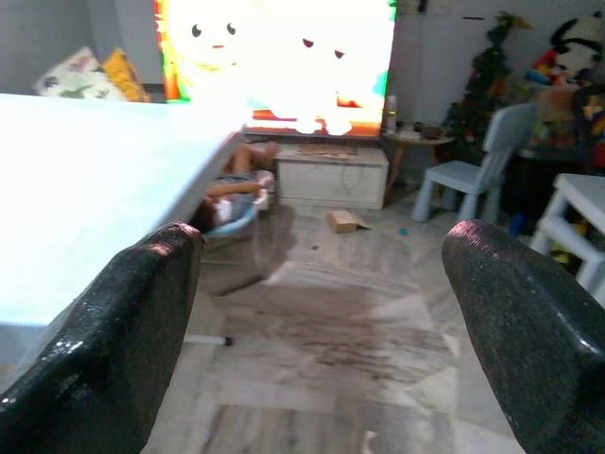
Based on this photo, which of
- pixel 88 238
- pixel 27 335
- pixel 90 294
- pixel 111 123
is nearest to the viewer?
pixel 90 294

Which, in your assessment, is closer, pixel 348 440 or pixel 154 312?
pixel 154 312

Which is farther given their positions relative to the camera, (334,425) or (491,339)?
(334,425)

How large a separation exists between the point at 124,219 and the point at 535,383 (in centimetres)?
42.7

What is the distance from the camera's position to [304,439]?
3.031 ft

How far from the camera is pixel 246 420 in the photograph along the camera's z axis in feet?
3.167

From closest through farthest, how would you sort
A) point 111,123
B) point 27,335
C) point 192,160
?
point 27,335 → point 192,160 → point 111,123

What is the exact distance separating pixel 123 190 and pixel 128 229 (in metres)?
0.113

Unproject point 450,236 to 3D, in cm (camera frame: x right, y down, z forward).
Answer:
(3.8, 0.5, 9.9)

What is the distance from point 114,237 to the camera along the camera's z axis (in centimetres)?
38.5

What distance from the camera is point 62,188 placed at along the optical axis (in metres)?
0.492

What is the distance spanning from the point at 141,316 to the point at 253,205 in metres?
1.340

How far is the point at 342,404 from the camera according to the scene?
1010 mm

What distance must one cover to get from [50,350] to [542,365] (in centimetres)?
7.7

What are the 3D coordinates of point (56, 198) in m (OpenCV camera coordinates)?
(-0.298, -0.025, 0.466)

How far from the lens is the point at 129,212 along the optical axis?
43.8 cm

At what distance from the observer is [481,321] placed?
8.3 cm

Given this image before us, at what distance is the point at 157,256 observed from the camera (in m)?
0.074

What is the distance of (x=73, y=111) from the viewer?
89.3 cm

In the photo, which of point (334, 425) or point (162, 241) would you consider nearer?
point (162, 241)

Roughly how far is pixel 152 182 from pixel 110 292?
0.487 m

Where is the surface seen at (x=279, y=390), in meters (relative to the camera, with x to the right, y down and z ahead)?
(-0.062, 0.465, 1.043)
